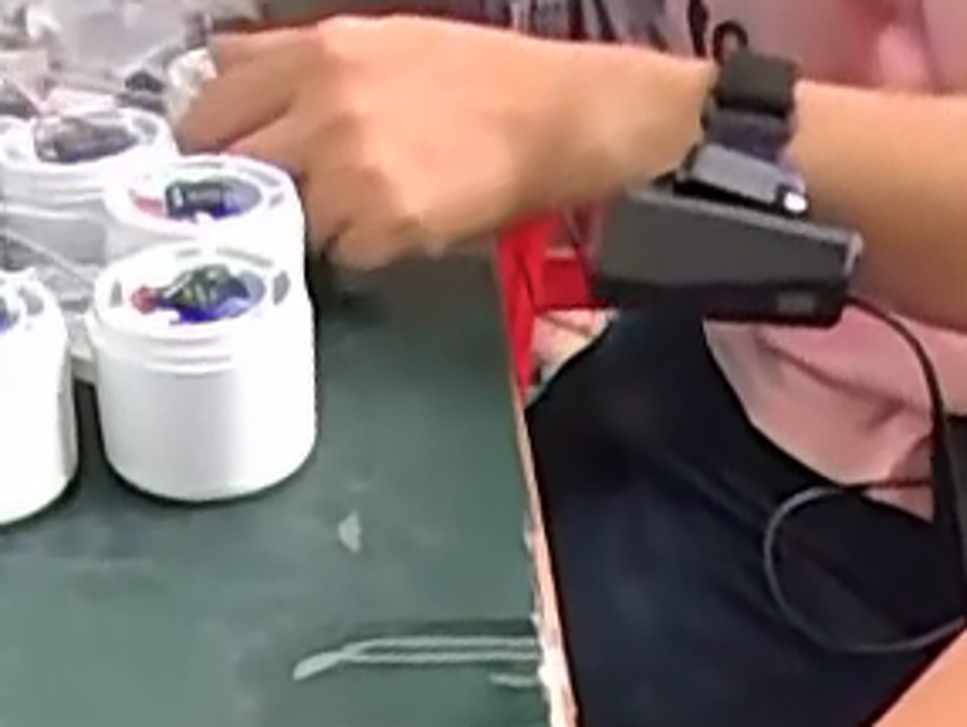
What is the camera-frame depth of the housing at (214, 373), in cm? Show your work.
Edges: (201, 243), (201, 503)
Actual size parallel to the image plane ≈ 7.2 cm
Size in pixels = 503 - 243 = 260 px
Focal length ≈ 1900 px
Distance from the camera = focal length × actual size / size in pixels = 1900 × 7.2 / 260 = 52.6 cm
